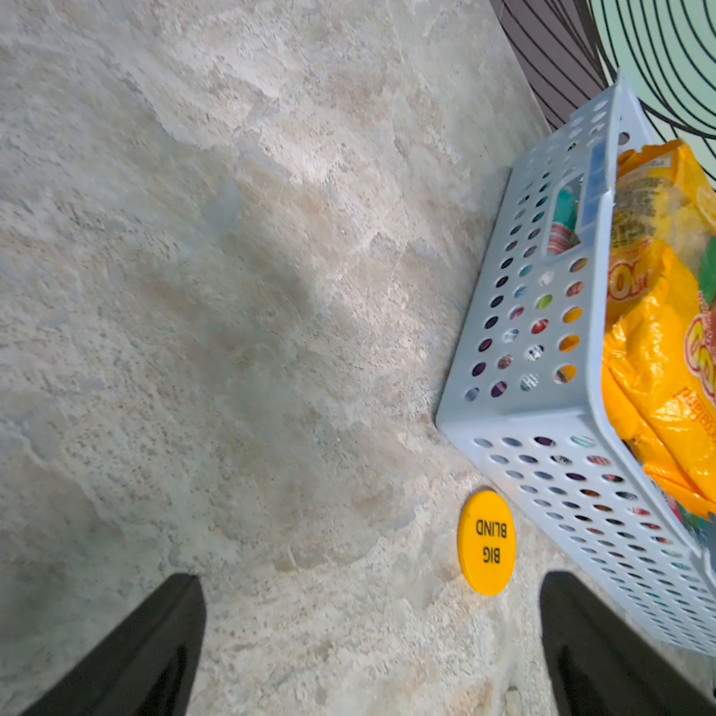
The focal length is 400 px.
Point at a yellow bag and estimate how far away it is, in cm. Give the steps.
Location: (690, 416)
Edge pixels: (683, 142), (687, 509)
Apparent span = √((687 - 683)² + (509 - 142)²) = 367 px
Physical span ≈ 18.7 cm
Depth = focal length × physical span / apparent span = 400 × 18.7 / 367 = 20.4 cm
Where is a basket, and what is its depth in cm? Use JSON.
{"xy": [522, 419], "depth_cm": 16.3}
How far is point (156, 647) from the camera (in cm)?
7.5
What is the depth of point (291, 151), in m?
0.179
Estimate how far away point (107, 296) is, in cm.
12.3
